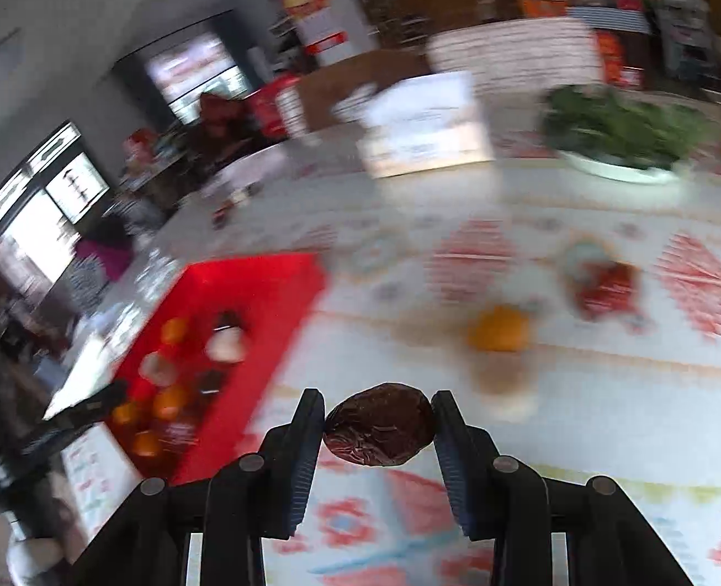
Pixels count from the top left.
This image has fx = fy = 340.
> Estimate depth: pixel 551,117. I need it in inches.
12.1 inches.
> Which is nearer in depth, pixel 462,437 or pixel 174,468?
Pixel 462,437.
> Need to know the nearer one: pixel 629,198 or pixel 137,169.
Pixel 629,198.
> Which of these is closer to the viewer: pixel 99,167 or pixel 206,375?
Pixel 206,375.
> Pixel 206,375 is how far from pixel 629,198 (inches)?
15.6 inches.
